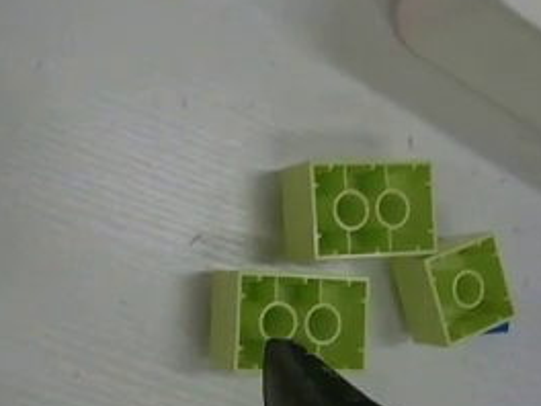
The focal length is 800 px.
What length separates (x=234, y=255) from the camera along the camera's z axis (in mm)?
270

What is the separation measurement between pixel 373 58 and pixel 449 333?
101 mm

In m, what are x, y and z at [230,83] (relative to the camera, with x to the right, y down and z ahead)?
(-0.014, -0.040, 0.275)

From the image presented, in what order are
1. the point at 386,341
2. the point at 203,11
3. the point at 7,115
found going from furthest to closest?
the point at 386,341 → the point at 203,11 → the point at 7,115

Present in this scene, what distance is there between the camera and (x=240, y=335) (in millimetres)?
249

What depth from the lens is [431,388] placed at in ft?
0.988

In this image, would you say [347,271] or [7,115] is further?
[347,271]

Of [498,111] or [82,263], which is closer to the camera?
[82,263]

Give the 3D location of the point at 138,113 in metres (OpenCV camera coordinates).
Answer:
(-0.043, -0.029, 0.259)

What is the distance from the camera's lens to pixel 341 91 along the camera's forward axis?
29.4cm

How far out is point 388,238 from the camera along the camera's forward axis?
0.273m

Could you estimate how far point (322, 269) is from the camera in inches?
11.18

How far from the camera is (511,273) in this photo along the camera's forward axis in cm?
32.1

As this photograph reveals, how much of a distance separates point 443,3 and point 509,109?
0.066 m

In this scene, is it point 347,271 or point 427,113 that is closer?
point 347,271

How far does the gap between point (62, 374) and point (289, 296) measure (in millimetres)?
76

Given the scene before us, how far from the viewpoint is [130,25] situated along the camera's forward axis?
26.1 centimetres

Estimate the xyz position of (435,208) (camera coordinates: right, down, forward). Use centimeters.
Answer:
(5.4, 0.2, 27.8)

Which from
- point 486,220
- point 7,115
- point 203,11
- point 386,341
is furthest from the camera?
point 486,220

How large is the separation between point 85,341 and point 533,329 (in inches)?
7.03

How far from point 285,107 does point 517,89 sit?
8.4 centimetres

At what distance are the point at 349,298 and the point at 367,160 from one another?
4.5 centimetres

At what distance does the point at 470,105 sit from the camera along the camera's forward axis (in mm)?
318
